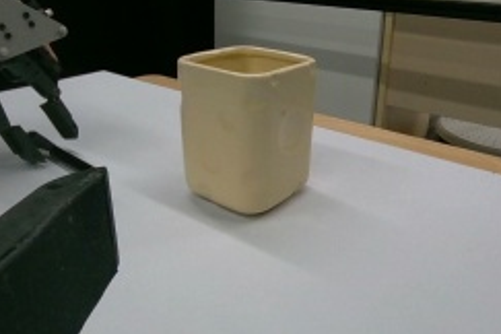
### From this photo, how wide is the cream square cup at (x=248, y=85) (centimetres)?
9.7 cm.

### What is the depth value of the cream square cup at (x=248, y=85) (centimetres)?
28.7 cm.

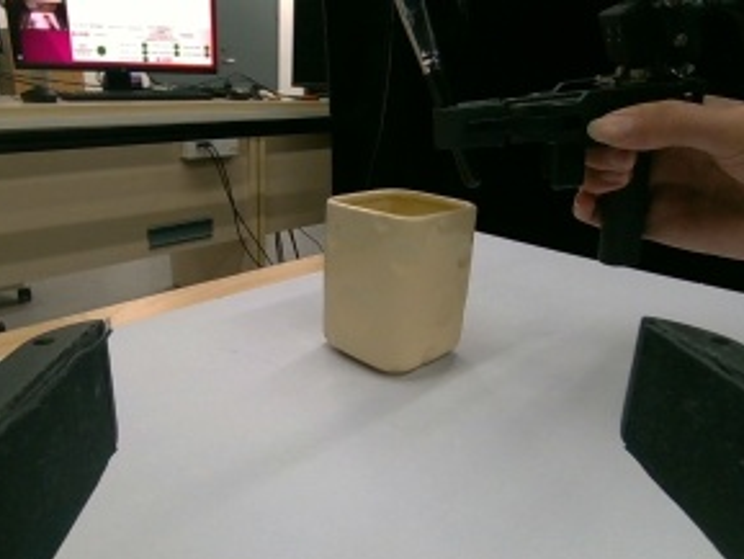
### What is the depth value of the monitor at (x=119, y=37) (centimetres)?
164.6 cm.

